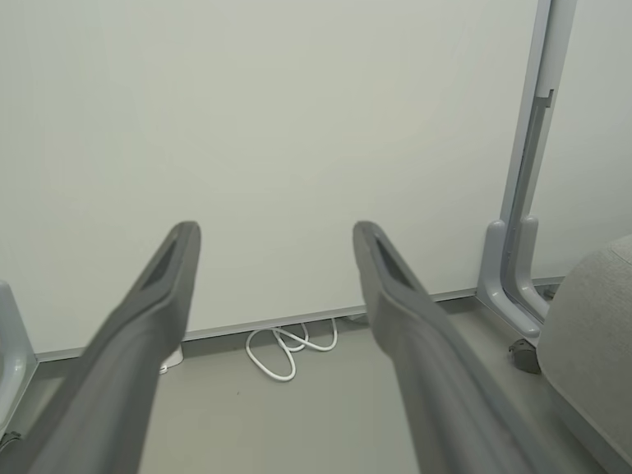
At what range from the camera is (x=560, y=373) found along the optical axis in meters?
0.611

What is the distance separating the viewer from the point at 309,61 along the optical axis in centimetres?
61.2

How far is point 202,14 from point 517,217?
2.357 feet

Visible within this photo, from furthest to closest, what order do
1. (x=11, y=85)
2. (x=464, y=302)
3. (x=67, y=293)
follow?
(x=464, y=302) > (x=67, y=293) > (x=11, y=85)

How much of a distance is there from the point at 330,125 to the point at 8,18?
0.493m

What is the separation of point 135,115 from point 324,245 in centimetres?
40.1

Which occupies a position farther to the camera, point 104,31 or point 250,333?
point 250,333

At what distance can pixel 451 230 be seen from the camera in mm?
829

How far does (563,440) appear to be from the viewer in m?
0.674

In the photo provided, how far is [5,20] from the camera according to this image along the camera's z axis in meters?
0.484

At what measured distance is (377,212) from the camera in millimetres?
764

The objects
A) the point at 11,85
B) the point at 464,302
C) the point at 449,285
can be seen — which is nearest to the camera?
the point at 11,85

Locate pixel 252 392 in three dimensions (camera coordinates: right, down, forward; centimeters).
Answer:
(-11.7, 28.7, 75.7)

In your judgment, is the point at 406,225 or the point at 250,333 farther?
the point at 250,333

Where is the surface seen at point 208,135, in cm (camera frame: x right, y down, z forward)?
(-17.2, -16.3, 62.4)

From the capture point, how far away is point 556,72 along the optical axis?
72.7cm

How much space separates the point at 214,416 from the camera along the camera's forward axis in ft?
2.322

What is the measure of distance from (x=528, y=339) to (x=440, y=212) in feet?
0.990

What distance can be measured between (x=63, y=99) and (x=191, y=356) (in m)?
0.542

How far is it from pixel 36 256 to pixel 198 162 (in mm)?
318

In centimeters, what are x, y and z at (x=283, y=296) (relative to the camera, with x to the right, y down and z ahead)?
(-6.4, 11.5, 79.8)

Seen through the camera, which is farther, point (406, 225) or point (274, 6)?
point (406, 225)

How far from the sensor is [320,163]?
69.4 centimetres
